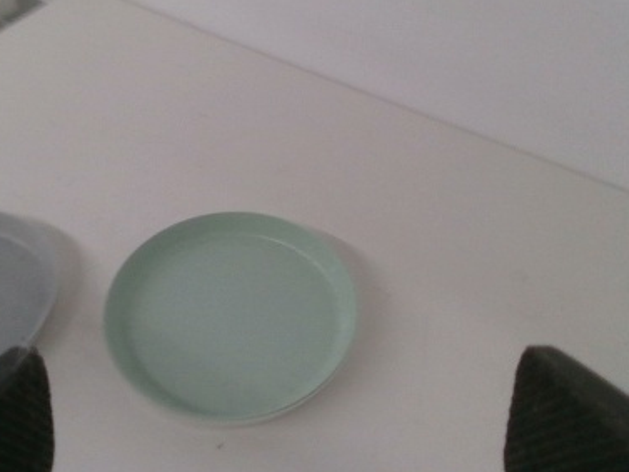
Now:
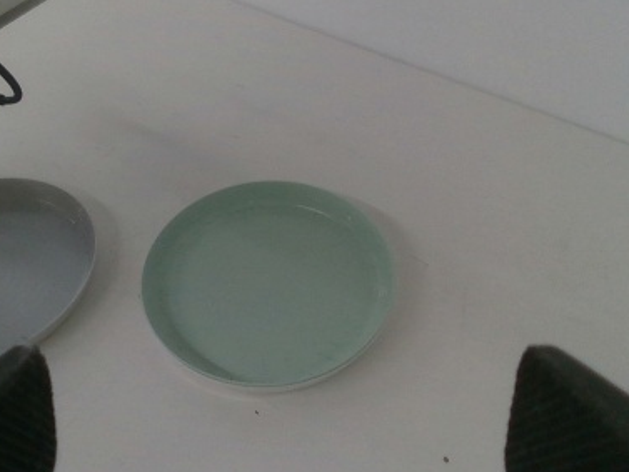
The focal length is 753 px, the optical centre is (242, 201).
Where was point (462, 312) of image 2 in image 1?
[423, 342]
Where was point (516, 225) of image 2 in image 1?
[474, 256]
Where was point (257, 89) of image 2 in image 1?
[221, 118]
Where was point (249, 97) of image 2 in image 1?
[212, 126]
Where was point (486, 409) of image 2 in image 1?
[446, 440]
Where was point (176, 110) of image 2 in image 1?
[139, 139]
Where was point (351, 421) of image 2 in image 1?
[313, 453]
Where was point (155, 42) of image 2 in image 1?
[119, 70]
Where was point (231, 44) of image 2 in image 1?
[194, 73]
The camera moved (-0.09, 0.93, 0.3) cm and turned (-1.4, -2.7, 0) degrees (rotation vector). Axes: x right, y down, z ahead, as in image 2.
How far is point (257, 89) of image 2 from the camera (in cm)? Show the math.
In image 1: (221, 118)
Lens distortion: small
With the camera's turn undone = (221, 118) rotated by (1.4, 2.7, 0) degrees = (256, 99)
Disparity in y = 99 - 89 = 10 px
Pixels from centre = 99 - 201 = -102 px
Depth = (focal length * move down - pixels from centre * move ahead) / disparity = (753 * 0.93 - (-102) * 0.3) / 10 = (700.29 - (-30.6)) / 10 = 730.89 / 10 = 73.1 cm
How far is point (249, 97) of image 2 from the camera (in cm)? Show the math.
In image 1: (212, 126)
Lens distortion: small
With the camera's turn undone = (212, 126) rotated by (1.4, 2.7, 0) degrees = (247, 107)
Disparity in y = 107 - 97 = 10 px
Pixels from centre = 107 - 201 = -94 px
Depth = (focal length * move down - pixels from centre * move ahead) / disparity = (753 * 0.93 - (-94) * 0.3) / 10 = (700.29 - (-28.2)) / 10 = 728.49 / 10 = 72.8 cm
